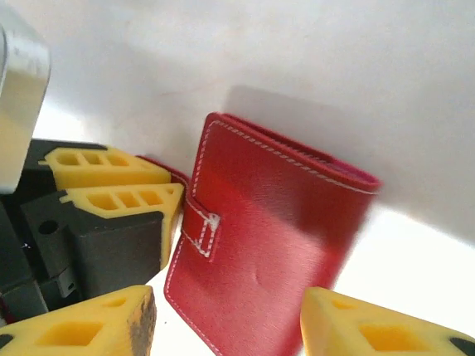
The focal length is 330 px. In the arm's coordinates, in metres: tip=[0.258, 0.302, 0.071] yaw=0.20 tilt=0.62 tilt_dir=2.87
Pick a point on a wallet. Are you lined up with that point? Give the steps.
Wallet: pixel (273, 212)
Spot straight below the gripper: (279, 256)
Gap right in the image ~ -0.004 m
Gap up in the image ~ 0.017 m
Image right, in the arm's axes = (cos(yaw), sin(yaw)) = (cos(0.20), sin(0.20)) = (0.980, 0.199)
Image up, in the arm's axes = (-sin(yaw), cos(yaw)) = (-0.199, 0.980)
Move = gap right * image right + gap up * image up = -0.004 * (0.980, 0.199) + 0.017 * (-0.199, 0.980) = (-0.007, 0.016) m
New position = tip + move = (0.258, 0.302) + (-0.007, 0.016) = (0.251, 0.318) m
Length of the move = sqrt((-0.007)**2 + 0.016**2) = 0.017 m
Lined up (within 0.02 m)? 0.017 < 0.02, so yes
